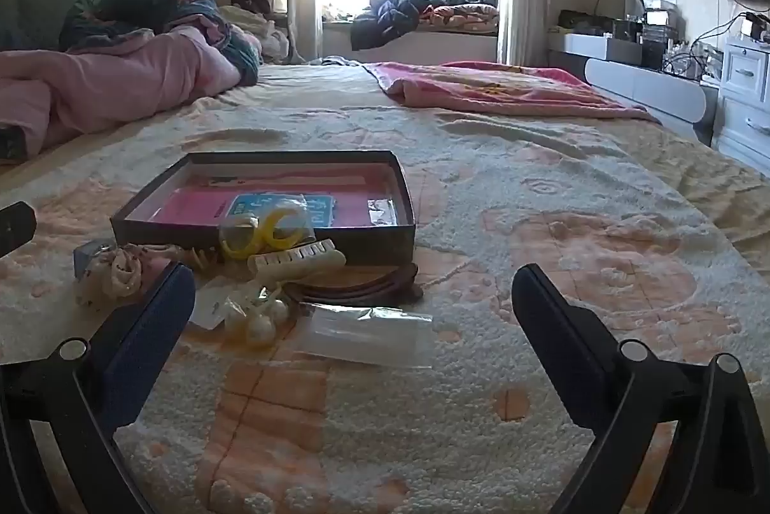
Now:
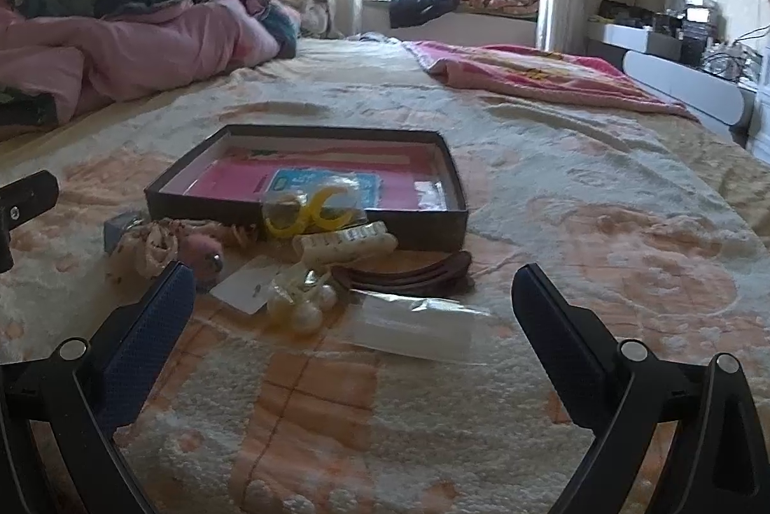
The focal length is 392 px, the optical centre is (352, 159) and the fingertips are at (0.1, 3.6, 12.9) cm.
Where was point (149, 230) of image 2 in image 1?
[114, 255]
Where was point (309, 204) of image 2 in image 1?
[262, 226]
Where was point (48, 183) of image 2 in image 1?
[25, 214]
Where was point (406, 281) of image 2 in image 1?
[356, 294]
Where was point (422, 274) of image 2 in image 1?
[371, 287]
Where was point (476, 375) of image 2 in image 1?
[422, 378]
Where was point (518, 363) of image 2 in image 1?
[465, 365]
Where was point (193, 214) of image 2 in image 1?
[155, 239]
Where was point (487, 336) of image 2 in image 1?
[433, 341]
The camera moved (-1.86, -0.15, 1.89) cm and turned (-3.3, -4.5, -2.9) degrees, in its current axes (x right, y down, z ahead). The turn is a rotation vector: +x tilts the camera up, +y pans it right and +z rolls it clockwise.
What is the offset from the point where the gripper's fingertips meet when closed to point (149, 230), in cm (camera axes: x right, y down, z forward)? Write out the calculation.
In image 1: (114, 255)
Lens distortion: too large to triangulate
Estimated depth ≈ 25.8 cm
Right of the camera ≈ -15.0 cm
Down from the camera ≈ 5.3 cm
Offset = (right, down, depth) − fingertips = (-15.0, 5.3, 25.8) − (0.1, 3.6, 12.9) = (-15.1, 1.7, 12.9) cm
Between the fingers? no
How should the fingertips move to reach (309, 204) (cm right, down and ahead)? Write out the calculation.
In image 1: (262, 226)
Lens distortion: too large to triangulate
Estimated depth ≈ 30.7 cm
Right of the camera = (x − centre x) × depth ÷ focal length = (309 − 352) × 30.7 ÷ 392 = -3.4 cm
Down from the camera = (y − centre y) × depth ÷ focal length = (204 − 159) × 30.7 ÷ 392 = 3.5 cm
Offset = (right, down, depth) − fingertips = (-3.4, 3.5, 30.7) − (0.1, 3.6, 12.9) = (-3.5, -0.1, 17.8) cm
Between the fingers? no
